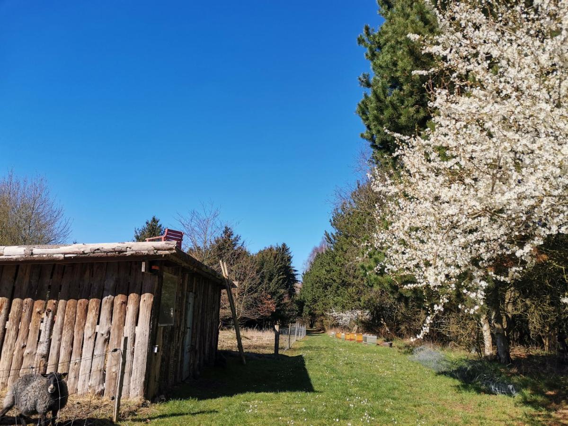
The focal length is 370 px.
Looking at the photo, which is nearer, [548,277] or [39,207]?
[548,277]

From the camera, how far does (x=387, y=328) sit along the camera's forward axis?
25625 mm

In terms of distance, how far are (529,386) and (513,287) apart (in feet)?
8.14

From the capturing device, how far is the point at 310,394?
864 cm

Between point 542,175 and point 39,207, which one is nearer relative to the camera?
point 542,175

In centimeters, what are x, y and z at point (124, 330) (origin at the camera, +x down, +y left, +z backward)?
(216, 293, -689)

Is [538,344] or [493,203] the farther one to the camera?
[538,344]

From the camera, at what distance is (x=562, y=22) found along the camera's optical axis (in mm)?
5059

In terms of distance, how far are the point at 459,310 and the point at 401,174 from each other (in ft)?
20.5

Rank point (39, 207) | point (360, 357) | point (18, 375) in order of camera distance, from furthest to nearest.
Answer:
1. point (39, 207)
2. point (360, 357)
3. point (18, 375)

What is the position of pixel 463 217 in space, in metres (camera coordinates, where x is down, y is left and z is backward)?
(0.07, -2.96, -6.19)

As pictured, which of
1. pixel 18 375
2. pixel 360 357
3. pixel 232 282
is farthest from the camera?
pixel 360 357

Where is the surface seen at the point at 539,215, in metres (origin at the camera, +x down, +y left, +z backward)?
(0.04, -3.57, -5.24)

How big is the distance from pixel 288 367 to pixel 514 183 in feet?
31.1

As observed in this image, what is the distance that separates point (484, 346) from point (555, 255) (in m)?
8.92

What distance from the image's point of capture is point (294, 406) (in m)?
7.47

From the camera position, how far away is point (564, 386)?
29.2 feet

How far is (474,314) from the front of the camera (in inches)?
375

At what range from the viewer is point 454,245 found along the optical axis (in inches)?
267

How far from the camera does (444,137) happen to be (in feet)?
24.8

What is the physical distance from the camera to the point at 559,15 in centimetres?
511

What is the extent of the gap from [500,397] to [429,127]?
22.0ft

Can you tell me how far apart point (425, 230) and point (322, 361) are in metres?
7.60
